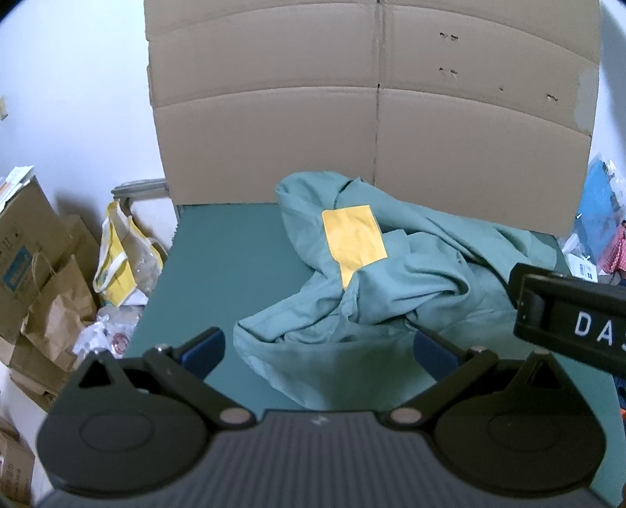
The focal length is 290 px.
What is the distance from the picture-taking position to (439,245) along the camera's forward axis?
367 mm

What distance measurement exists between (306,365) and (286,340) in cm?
3.9

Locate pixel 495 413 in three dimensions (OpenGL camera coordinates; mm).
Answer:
(42, -37, -53)

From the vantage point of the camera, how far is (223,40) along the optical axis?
39.2 cm

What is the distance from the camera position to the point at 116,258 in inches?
23.67

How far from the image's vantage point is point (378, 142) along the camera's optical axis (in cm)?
49.1

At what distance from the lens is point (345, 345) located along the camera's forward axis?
1.041 ft

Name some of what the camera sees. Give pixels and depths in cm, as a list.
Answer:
- green worktop (227, 250): 50.5 cm
- crumpled teal garment (391, 273): 31.2 cm

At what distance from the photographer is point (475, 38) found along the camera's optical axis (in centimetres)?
34.1

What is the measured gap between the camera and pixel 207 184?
1.889 feet

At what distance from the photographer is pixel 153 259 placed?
2.213 feet

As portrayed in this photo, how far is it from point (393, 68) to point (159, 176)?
61.5cm

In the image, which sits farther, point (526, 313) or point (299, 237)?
point (299, 237)

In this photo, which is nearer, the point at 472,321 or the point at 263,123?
the point at 472,321

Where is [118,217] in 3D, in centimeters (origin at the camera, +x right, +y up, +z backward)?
(-55.3, 11.3, -63.7)

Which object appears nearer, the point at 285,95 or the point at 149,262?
the point at 285,95

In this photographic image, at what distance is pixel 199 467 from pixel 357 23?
0.55 meters

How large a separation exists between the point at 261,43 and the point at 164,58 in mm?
208
